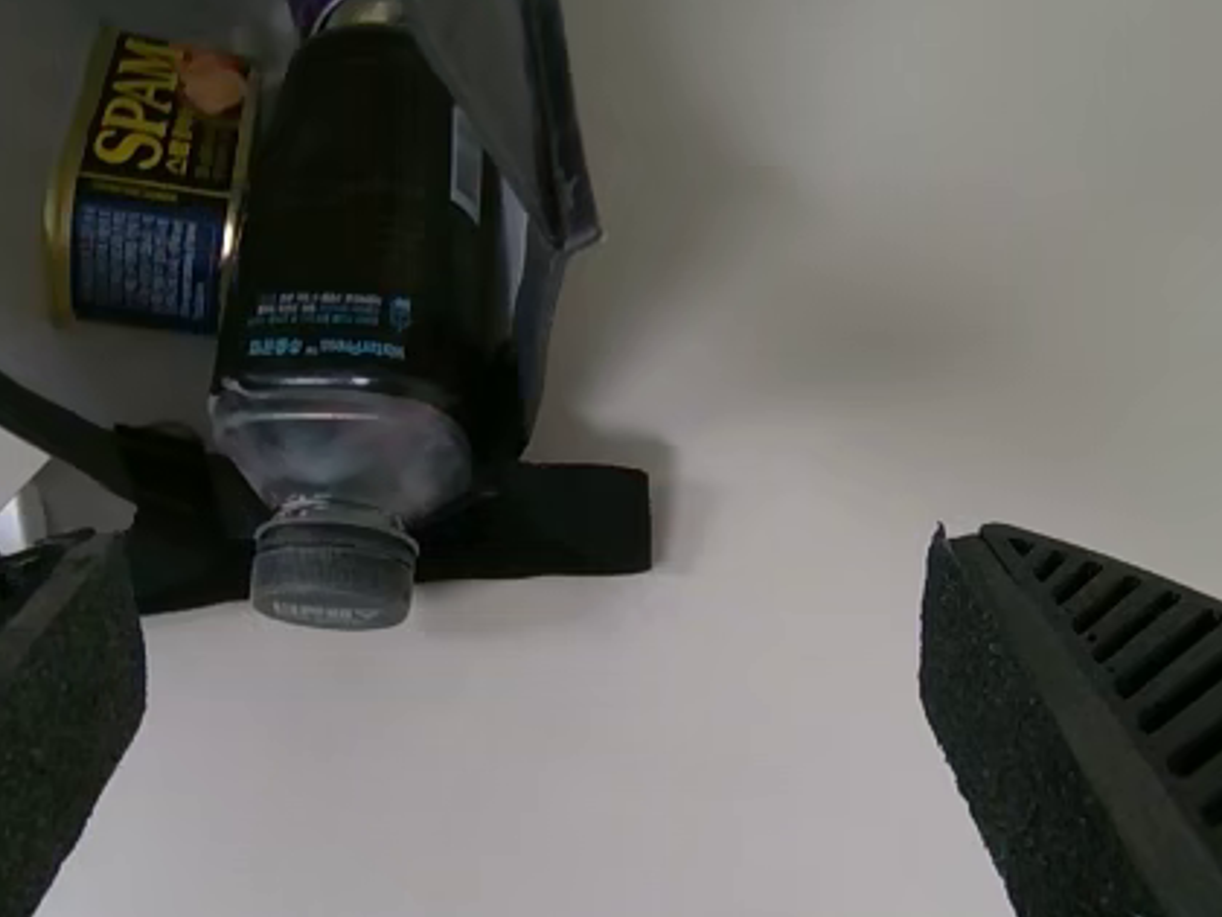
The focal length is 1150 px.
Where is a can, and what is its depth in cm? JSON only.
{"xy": [141, 222], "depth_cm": 31.0}
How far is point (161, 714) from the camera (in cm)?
33.9
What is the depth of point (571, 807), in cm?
29.6
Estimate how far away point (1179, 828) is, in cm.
7.3
